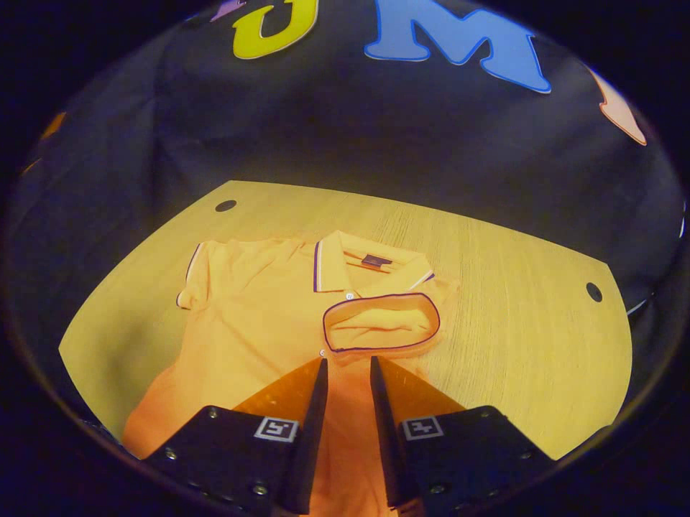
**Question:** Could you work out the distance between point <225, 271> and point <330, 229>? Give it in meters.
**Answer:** 0.193 m

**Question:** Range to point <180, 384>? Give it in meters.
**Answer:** 0.178 m

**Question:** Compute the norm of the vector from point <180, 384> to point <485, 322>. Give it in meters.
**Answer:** 0.382 m

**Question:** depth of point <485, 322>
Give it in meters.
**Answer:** 0.238 m

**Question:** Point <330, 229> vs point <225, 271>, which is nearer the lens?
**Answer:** point <225, 271>

